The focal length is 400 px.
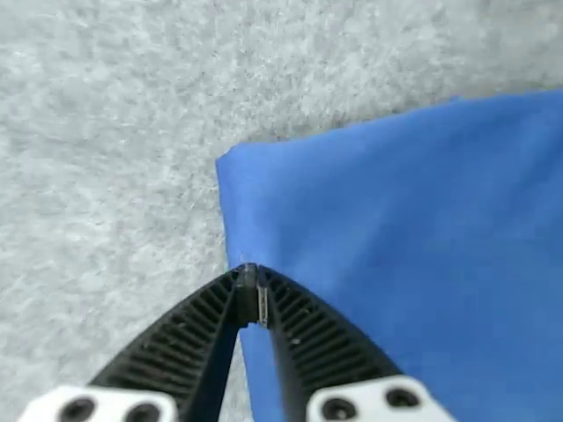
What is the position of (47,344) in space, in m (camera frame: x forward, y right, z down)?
(0.174, -0.102, 0.058)

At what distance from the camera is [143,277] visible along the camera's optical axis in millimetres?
167

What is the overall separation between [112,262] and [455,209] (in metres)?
0.138

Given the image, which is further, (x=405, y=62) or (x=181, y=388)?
(x=405, y=62)

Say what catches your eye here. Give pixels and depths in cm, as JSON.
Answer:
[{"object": "blue shirt", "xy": [396, 247], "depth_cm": 15.8}]

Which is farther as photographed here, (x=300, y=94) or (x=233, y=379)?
(x=233, y=379)

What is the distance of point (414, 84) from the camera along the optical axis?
0.149m

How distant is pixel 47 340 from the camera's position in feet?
0.569

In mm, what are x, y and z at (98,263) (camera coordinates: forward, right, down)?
(166, -76, 22)

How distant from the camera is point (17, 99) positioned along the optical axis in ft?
0.489

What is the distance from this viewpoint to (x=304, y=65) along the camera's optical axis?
0.147 meters

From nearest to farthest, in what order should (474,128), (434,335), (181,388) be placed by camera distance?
(181,388), (474,128), (434,335)

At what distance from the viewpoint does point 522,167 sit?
5.88 inches

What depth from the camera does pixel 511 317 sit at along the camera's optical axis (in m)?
0.164

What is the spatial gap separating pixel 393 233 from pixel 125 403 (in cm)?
11.4

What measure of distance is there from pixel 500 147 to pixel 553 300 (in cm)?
6.7

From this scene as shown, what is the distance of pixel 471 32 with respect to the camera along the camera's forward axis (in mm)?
145

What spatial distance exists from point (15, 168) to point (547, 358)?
0.227 m
